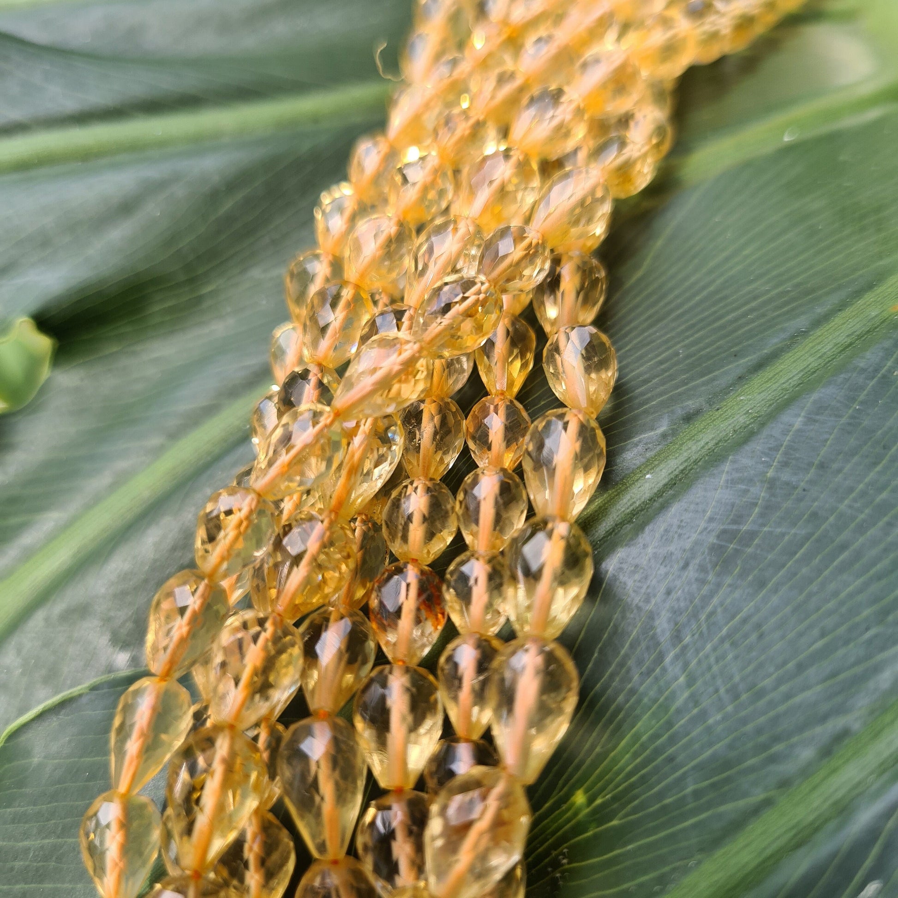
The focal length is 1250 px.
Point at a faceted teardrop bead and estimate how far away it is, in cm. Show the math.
Pixel: (532, 702)
Endpoints: (523, 780), (539, 637)
Apparent span = sqrt((539 - 523)^2 + (780 - 637)^2) = 144 px
Physical span ≈ 1.0 cm
Depth = focal length * physical span / apparent span = 1250 * 1.0 / 144 = 8.7 cm
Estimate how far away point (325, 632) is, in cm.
10.0
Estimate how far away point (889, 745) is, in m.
0.092
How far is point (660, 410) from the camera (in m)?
0.112
